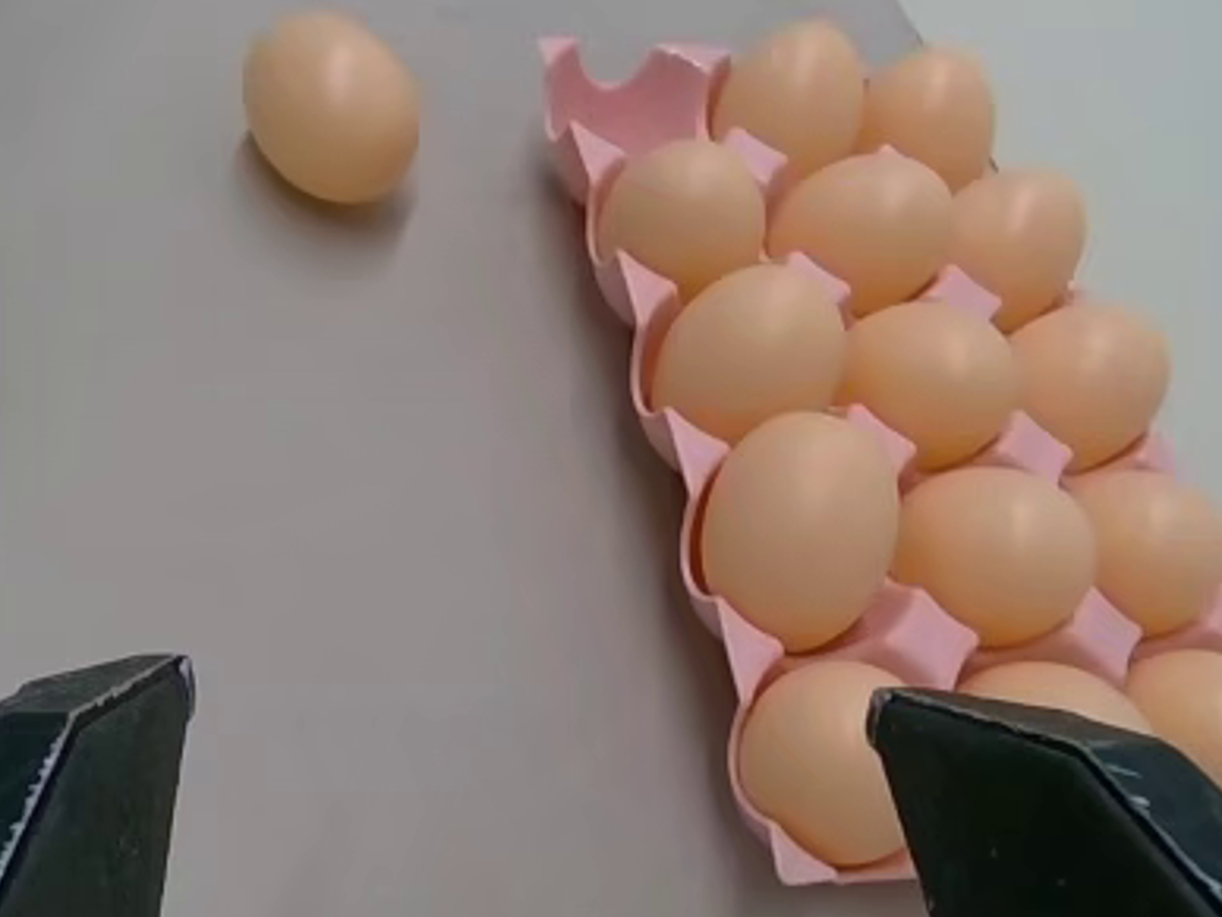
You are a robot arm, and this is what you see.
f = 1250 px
How much jaw opening does the egg require? Reply in plain English.
Answer:
Measured across, the egg comes to 4.0 cm.
Which sits closer to the camera, the carton or the egg, in this frame? Reply in plain English.
Answer:
Between the carton and the egg, the one closer to the camera is the egg.
Quick check: how far is the egg from the carton? Reply in plain English.
Answer:
The egg and the carton sit about 8.9 cm from each other.
